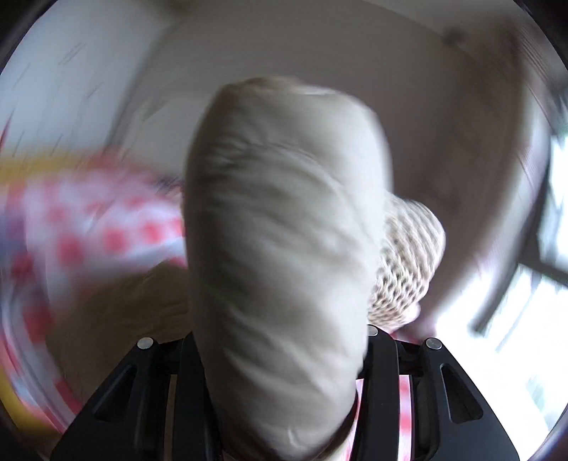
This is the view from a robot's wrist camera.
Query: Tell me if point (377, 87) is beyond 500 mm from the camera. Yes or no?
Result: Yes.
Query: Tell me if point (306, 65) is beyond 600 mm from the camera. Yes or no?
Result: Yes.
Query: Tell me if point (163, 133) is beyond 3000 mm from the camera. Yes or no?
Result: No.
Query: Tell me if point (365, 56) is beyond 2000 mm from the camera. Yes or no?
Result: No.
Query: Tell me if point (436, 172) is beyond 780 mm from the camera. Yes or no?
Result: Yes.
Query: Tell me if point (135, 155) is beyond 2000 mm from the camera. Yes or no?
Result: No.
